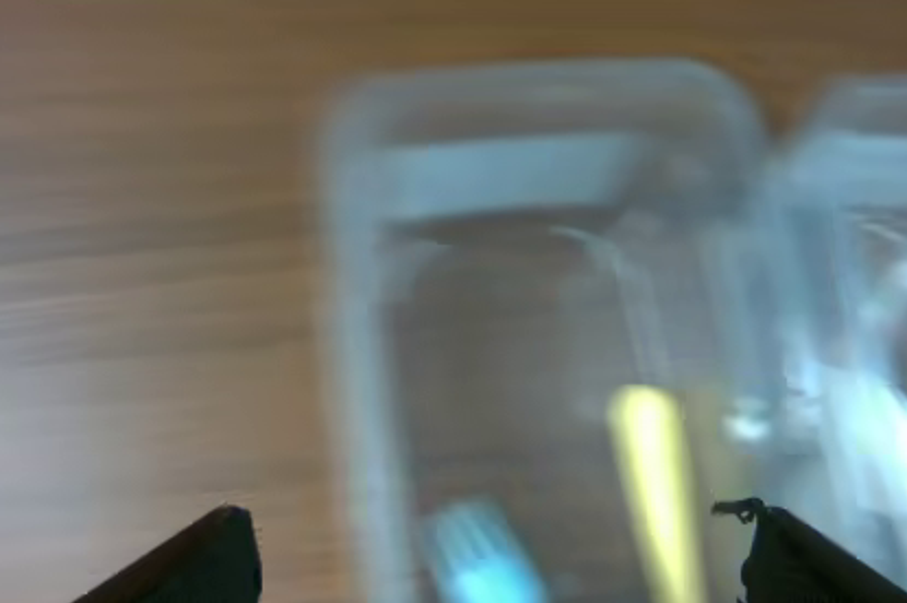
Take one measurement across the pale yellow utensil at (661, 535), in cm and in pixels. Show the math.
Actual size ≈ 2.4 cm
Edges: (636, 541), (696, 529)
Size in pixels = √((696 - 636)² + (541 - 529)²) = 61 px
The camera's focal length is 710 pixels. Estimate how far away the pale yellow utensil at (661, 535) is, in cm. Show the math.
Depth = focal length × actual size / size in pixels = 710 × 2.4 / 61 = 27.9 cm
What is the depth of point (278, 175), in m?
0.29
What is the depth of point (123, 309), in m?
0.27
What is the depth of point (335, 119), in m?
0.30
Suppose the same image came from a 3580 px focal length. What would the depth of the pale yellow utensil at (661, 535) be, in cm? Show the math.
Depth = focal length × actual size / size in pixels = 3580 × 2.4 / 61 = 140.9 cm
